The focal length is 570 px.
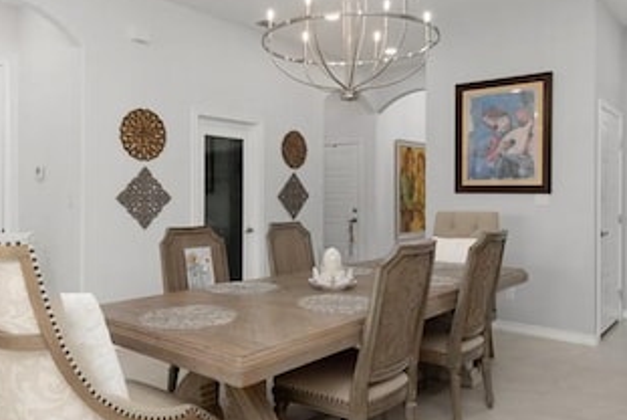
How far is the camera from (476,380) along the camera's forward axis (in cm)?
386

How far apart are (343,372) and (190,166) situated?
3.04 metres

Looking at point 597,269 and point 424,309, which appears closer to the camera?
point 424,309

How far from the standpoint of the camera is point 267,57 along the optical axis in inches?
232

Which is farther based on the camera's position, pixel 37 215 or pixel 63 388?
pixel 37 215

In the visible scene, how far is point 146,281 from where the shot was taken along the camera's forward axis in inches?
187

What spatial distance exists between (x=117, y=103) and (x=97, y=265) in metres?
1.29

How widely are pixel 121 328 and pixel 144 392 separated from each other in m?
0.28

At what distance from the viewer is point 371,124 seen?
24.2 ft

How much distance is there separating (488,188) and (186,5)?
10.4 ft

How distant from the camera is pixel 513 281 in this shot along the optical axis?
12.4ft

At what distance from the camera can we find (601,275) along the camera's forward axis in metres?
4.83

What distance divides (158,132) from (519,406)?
11.2 ft

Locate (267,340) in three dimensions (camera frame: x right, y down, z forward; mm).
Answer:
(-169, 468, 2067)

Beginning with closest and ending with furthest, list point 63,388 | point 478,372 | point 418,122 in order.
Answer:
point 63,388 < point 478,372 < point 418,122

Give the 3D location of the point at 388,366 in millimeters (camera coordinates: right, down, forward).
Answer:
(317, 666, 2455)

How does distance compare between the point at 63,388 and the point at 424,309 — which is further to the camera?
the point at 424,309

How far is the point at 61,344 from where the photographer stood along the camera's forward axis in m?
1.55

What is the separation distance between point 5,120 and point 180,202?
169cm

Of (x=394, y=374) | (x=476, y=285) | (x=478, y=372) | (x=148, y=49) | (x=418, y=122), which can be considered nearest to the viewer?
(x=394, y=374)

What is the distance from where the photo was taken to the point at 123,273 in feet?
15.1

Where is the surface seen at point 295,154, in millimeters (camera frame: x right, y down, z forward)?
(-200, -602, 6094)

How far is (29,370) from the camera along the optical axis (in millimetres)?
1593
